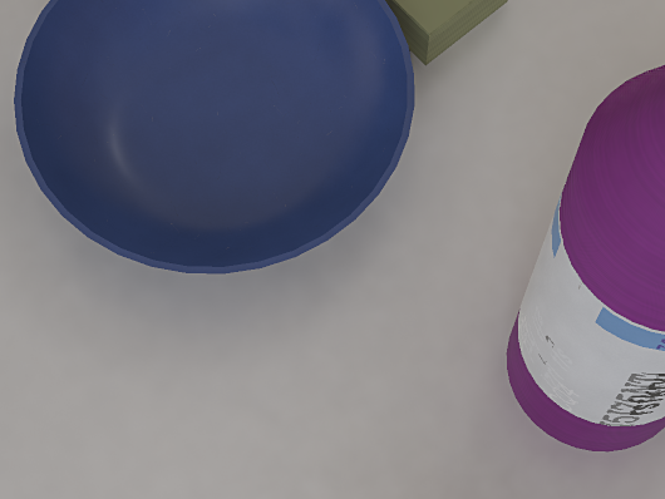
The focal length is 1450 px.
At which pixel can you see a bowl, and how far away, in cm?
(213, 97), 64.4 cm

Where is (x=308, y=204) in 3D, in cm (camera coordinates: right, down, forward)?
(-1.0, -1.9, 61.7)

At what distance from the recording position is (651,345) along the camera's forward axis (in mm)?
462

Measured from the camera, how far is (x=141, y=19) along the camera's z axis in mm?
649

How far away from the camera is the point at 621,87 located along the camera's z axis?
435mm

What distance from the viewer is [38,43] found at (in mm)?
620

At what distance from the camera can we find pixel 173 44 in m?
0.654

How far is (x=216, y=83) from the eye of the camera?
0.647m

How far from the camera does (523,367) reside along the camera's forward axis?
0.566 meters

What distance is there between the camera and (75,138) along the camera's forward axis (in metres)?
0.625

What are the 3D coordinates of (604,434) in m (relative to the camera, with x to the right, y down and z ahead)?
(0.106, 0.072, 0.563)

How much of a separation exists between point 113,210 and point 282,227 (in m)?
0.072

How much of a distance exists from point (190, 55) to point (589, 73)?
0.181 m
